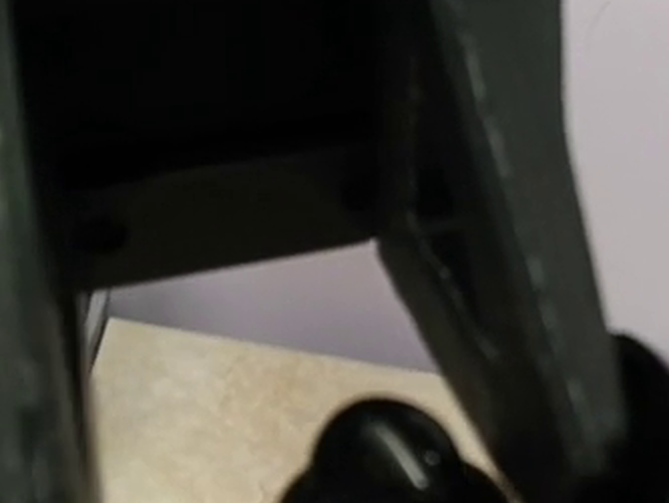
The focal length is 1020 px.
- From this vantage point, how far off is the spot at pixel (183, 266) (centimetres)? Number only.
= 15.5
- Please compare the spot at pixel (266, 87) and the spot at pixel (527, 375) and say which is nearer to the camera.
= spot at pixel (527, 375)
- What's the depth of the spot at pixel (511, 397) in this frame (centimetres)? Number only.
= 10.2
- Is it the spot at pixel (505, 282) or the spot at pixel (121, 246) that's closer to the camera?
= spot at pixel (505, 282)
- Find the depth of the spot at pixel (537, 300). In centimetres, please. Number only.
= 9.3
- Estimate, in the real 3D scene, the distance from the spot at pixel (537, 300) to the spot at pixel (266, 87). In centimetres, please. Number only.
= 5.9
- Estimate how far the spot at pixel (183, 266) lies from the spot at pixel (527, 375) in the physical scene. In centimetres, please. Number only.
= 7.2
